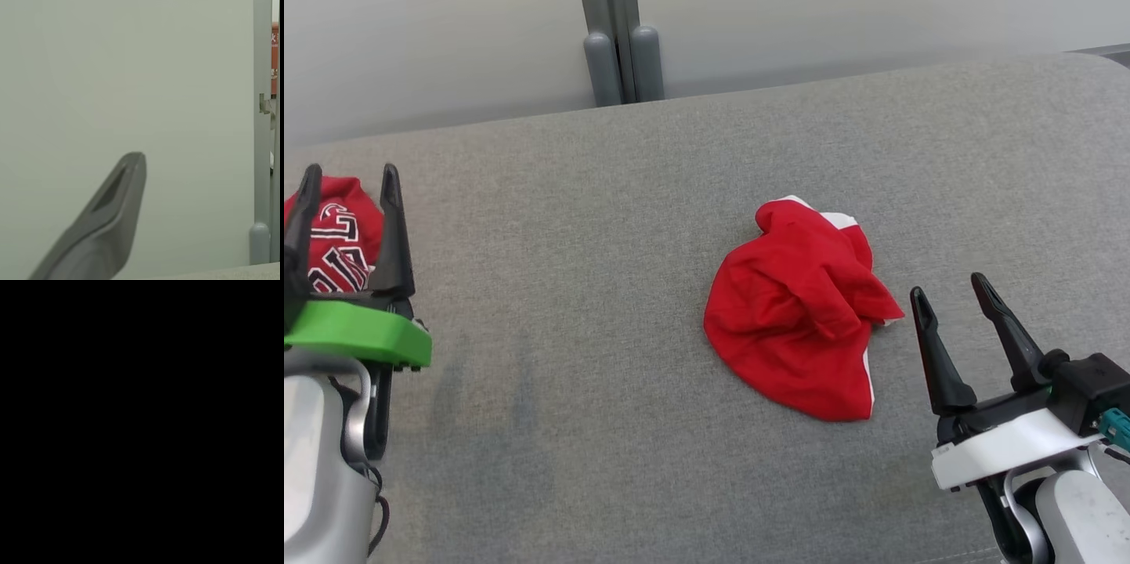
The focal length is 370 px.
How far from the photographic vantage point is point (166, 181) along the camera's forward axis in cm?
65.8

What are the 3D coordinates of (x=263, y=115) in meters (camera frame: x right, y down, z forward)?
(0.216, -0.044, 0.612)

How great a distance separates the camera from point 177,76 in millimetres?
600

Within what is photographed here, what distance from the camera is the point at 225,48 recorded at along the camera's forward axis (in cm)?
58.1

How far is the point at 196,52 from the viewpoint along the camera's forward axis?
58.6 cm

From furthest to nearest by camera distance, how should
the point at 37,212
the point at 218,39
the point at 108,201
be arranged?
the point at 37,212 → the point at 218,39 → the point at 108,201

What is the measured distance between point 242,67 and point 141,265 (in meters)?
0.42

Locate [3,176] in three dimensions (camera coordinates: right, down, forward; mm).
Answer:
(-228, 63, 667)

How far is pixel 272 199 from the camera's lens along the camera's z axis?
666 millimetres

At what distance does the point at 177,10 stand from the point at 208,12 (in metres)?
0.05

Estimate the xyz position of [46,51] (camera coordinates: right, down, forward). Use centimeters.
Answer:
(-14.1, -13.8, 59.8)

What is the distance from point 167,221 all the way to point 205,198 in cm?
8.6

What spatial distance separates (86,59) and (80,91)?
53 mm

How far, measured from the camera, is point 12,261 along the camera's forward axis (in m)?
0.72

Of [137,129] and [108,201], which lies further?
[137,129]

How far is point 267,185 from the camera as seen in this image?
65.4cm

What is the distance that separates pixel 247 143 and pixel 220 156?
0.176ft

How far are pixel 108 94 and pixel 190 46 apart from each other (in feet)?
0.51

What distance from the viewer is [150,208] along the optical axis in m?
0.67

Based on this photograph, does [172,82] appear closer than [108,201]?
No

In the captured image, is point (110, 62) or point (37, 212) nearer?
point (110, 62)

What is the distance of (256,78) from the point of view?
594 mm

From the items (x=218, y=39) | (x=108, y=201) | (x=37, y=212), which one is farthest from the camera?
(x=37, y=212)
